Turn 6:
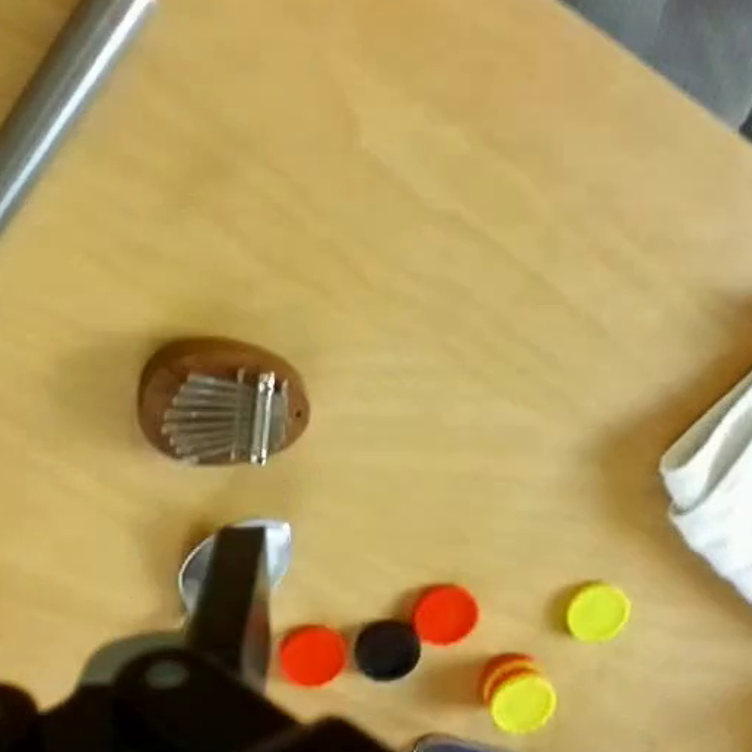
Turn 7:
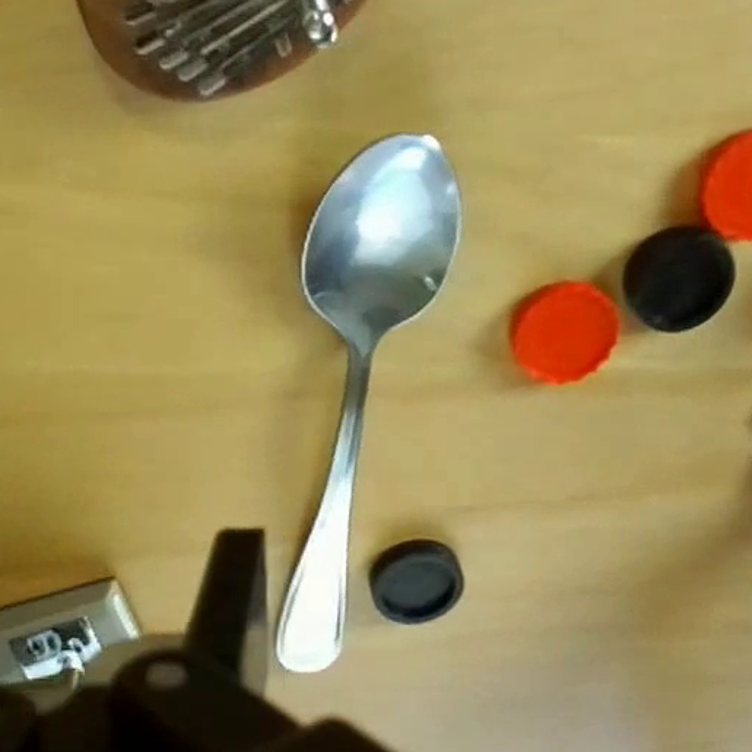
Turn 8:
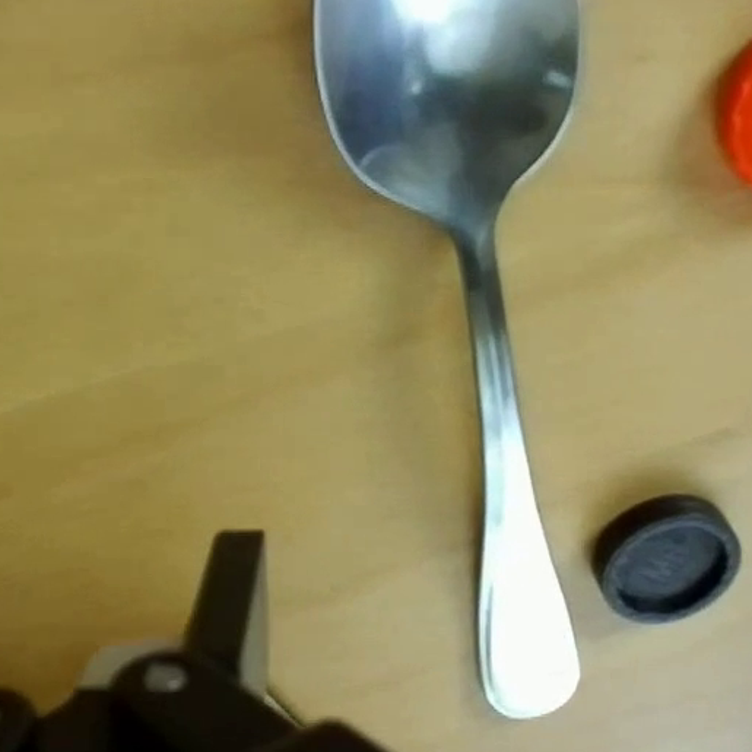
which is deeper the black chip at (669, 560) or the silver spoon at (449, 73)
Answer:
the black chip
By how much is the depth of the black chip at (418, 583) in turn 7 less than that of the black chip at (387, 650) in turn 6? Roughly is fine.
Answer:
151mm
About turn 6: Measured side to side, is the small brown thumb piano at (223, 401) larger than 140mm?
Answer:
nope
